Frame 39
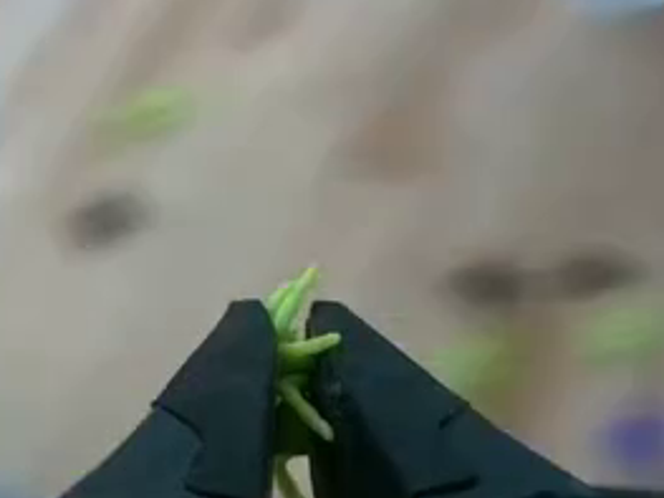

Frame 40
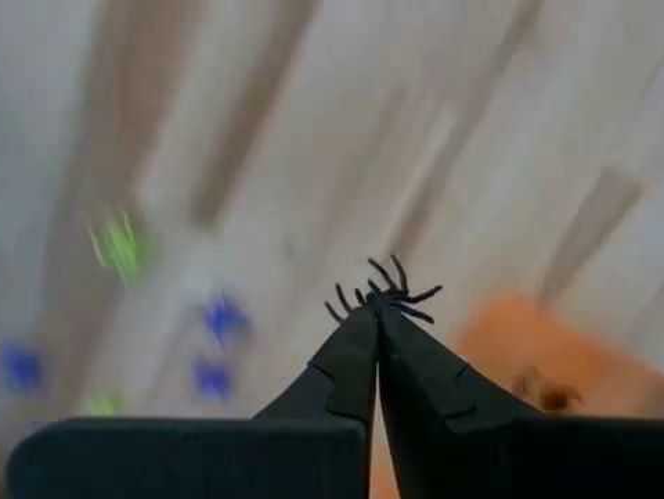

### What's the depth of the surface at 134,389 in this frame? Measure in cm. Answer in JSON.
{"result_cm": 26.0}

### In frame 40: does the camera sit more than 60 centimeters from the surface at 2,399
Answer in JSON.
{"result": false}

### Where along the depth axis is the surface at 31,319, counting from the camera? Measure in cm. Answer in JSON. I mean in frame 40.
{"result_cm": 23.9}

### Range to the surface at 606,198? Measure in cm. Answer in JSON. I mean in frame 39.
{"result_cm": 40.2}

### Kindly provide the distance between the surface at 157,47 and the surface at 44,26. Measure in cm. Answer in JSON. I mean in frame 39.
{"result_cm": 5.9}

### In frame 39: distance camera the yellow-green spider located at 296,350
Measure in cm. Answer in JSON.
{"result_cm": 9.4}

